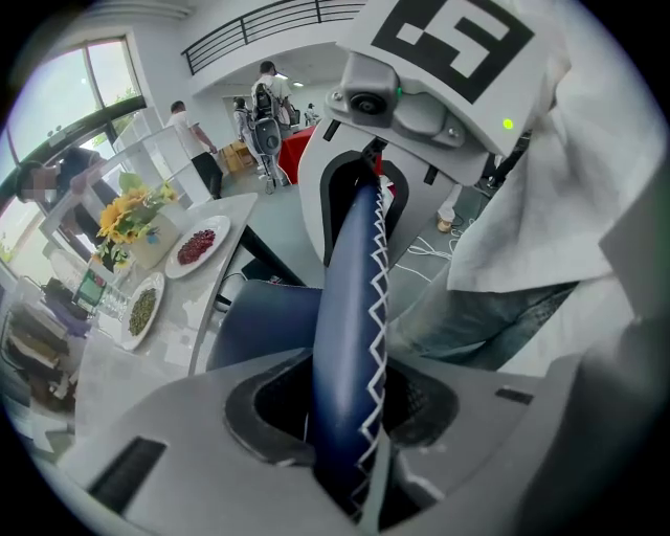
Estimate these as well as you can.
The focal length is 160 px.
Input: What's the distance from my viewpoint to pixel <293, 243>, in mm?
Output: That's 1342 millimeters.
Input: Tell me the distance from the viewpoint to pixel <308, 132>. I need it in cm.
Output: Roughly 83.1 centimeters from the viewpoint.
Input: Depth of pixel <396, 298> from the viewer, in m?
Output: Roughly 0.961 meters from the viewpoint.
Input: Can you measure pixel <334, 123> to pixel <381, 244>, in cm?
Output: approx 8.6 centimeters
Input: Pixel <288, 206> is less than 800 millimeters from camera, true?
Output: Nope
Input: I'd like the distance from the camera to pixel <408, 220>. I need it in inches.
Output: Roughly 3.8 inches from the viewpoint.
